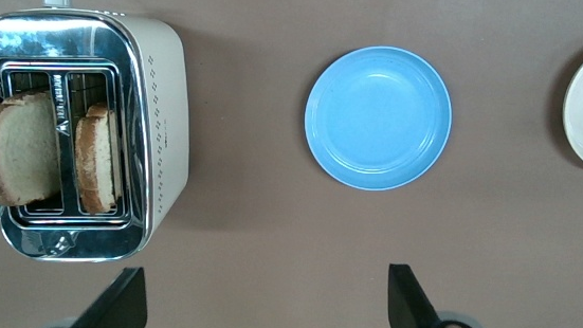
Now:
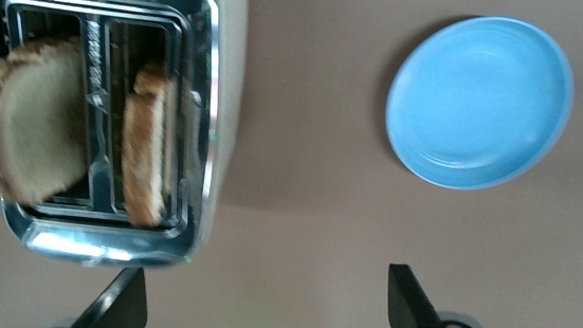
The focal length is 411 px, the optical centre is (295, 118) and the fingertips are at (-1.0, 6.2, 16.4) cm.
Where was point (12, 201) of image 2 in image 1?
[5, 208]
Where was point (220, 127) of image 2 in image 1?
[153, 141]
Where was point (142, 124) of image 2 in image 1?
[87, 133]
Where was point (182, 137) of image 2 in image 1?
[124, 149]
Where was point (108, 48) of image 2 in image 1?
[68, 91]
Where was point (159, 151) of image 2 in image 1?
[105, 158]
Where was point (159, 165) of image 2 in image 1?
[104, 165]
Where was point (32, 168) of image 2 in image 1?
[18, 179]
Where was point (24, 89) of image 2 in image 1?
[11, 121]
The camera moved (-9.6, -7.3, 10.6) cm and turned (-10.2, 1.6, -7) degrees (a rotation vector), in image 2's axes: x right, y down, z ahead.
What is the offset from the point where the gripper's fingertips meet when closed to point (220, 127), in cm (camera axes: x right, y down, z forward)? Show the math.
Same point in image 1: (153, 141)
Lens distortion: small
Corrected for the turn = (153, 141) rotated by (10.2, -1.6, 7) degrees = (141, 49)
Parallax in x = 141 - 220 = -79 px
Pixels from centre = 141 - 295 = -154 px
Depth = (focal length * move right - pixels from centre * move ahead) / parallax = (411 * (-9.6) - (-154) * 10.6) / (-79) = (-3945.6 - (-1632.4)) / (-79) = -2313.2 / (-79) = 29.3 cm
Right of the camera = (x - centre x) * depth / focal length = (220 - 295) * 29.3 / 411 = -5.3 cm
Down from the camera = (y - centre y) * depth / focal length = (127 - 118) * 29.3 / 411 = 0.6 cm
From the fingertips = (right, down, depth) - fingertips = (-5.3, 0.6, 29.3) - (-1.0, 6.2, 16.4) = (-4.3, -5.6, 12.9) cm
Between the fingers? no
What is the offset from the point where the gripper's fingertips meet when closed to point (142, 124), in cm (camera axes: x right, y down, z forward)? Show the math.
Same point in image 1: (87, 133)
Lens distortion: small
Corrected for the turn = (87, 133) rotated by (10.2, -1.6, 7) degrees = (73, 32)
Parallax in y = 32 - 124 = -92 px
Pixels from centre = 32 - 118 = -86 px
Depth = (focal length * move down - pixels from centre * move ahead) / parallax = (411 * (-7.3) - (-86) * 10.6) / (-92) = (-3000.3 - (-911.6)) / (-92) = -2088.7 / (-92) = 22.7 cm
Right of the camera = (x - centre x) * depth / focal length = (142 - 295) * 22.7 / 411 = -8.5 cm
Down from the camera = (y - centre y) * depth / focal length = (124 - 118) * 22.7 / 411 = 0.3 cm
From the fingertips = (right, down, depth) - fingertips = (-8.5, 0.3, 22.7) - (-1.0, 6.2, 16.4) = (-7.5, -5.9, 6.3) cm
Between the fingers? no
